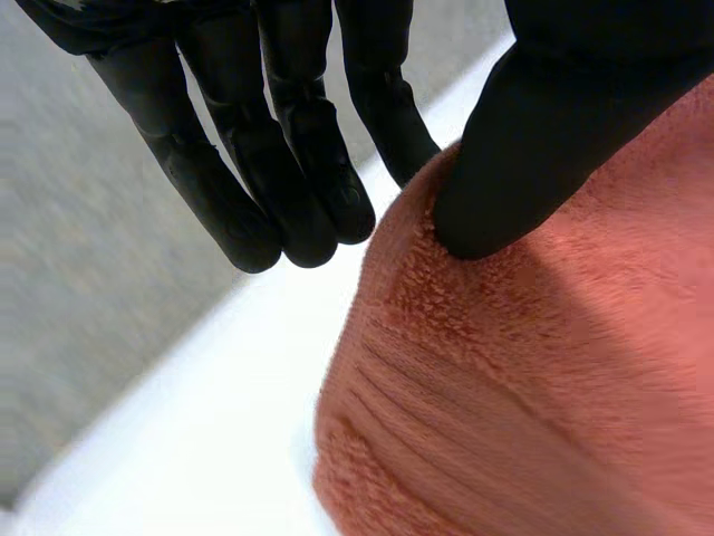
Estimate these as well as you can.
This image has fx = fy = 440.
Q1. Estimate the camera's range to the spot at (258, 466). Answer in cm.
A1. 35.2cm

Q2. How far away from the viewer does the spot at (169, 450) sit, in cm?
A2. 44.0cm

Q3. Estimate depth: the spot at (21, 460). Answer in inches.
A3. 21.4in

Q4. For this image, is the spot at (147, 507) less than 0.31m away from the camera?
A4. no

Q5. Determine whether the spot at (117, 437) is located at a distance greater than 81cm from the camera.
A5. no

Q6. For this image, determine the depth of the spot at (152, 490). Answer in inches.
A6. 16.1in

